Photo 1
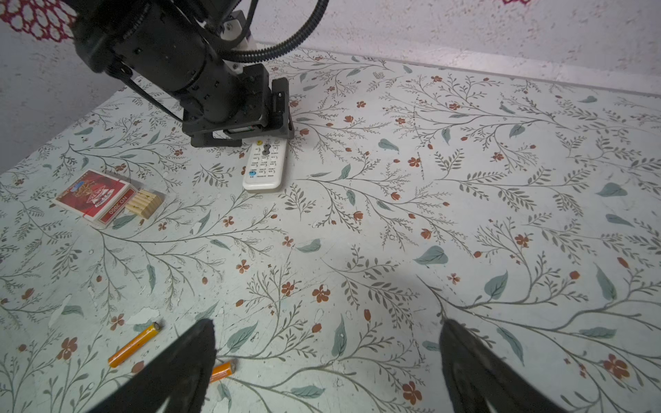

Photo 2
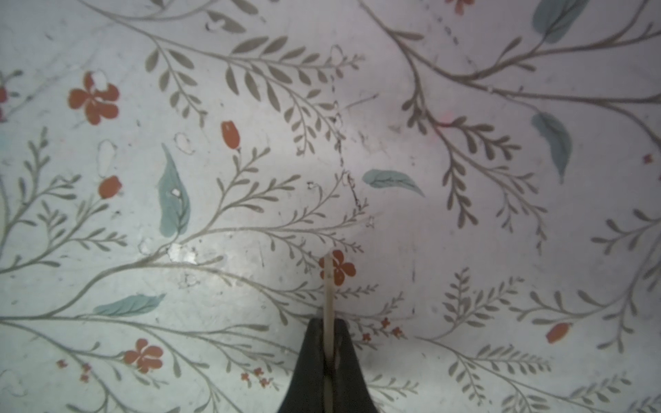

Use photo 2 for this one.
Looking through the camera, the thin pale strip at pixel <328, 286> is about 0.094 m away.
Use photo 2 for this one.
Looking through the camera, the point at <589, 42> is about 0.084 m away.
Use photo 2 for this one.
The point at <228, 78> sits 0.082 m from the camera.
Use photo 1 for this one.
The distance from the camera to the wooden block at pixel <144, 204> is 0.300 m.
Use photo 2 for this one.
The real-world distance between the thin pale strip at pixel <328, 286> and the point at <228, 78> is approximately 0.082 m.
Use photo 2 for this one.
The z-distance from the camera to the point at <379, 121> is 0.086 m.
